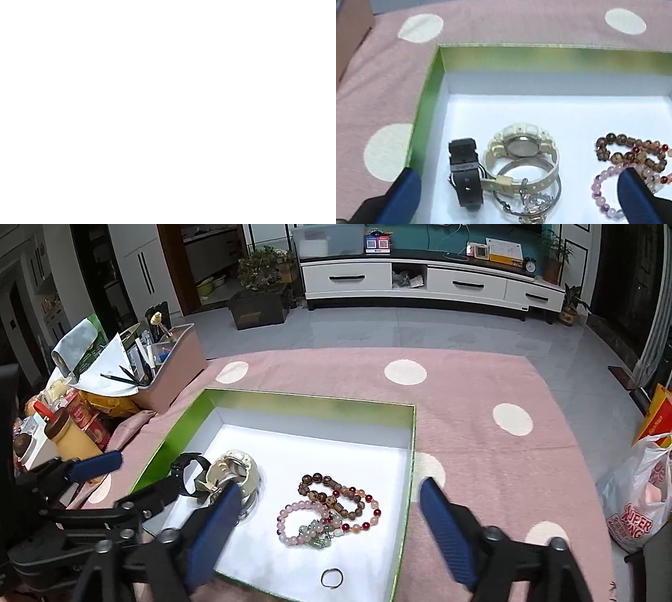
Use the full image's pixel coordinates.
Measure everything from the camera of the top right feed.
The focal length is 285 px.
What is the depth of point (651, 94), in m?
0.320
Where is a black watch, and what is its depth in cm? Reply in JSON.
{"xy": [465, 175], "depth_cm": 18.9}
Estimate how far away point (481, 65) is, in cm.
28.2
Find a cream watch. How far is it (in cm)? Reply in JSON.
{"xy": [520, 152], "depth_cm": 25.3}
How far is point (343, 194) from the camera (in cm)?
22.9
